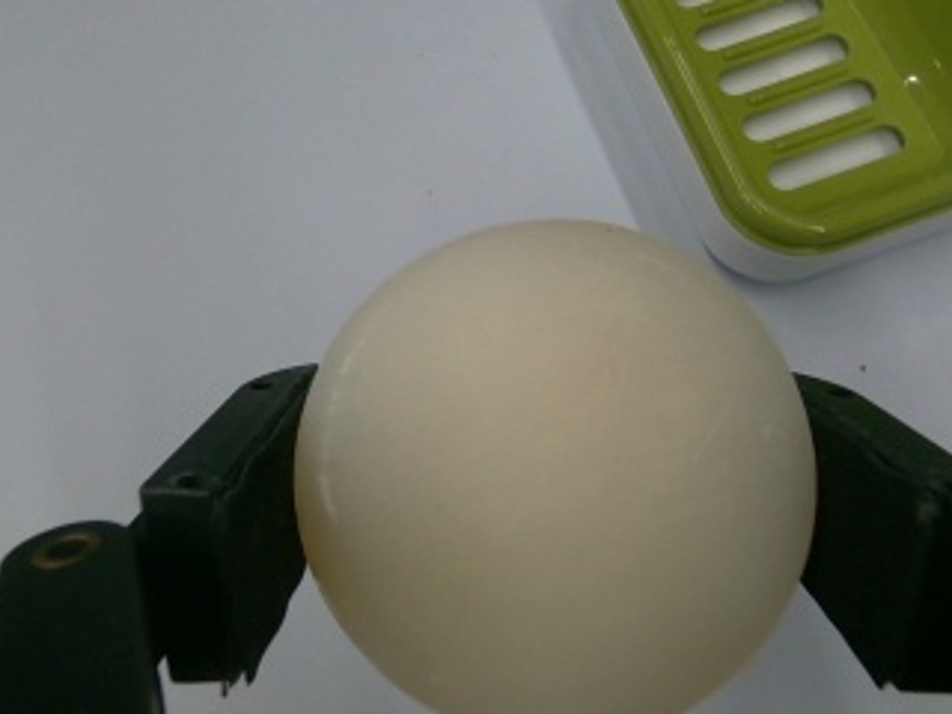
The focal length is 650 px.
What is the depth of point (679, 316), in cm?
7.8
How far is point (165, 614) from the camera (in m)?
0.067
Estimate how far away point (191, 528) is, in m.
0.065
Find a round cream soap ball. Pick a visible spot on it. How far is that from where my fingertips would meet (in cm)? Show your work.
Where the fingertips would meet: pixel (526, 394), depth: about 11.2 cm
Round cream soap ball: pixel (557, 447), depth: about 7.4 cm
Forward = object depth - fingertip depth = 7.4 - 11.2 = -3.8 cm
Right of the fingertips: about 0.1 cm
Down from the fingertips: about 0.4 cm
Distance = sqrt(forward^2 + right^2 + down^2) = sqrt((-3.8)^2 + 0.1^2 + 0.4^2) = 3.8 cm
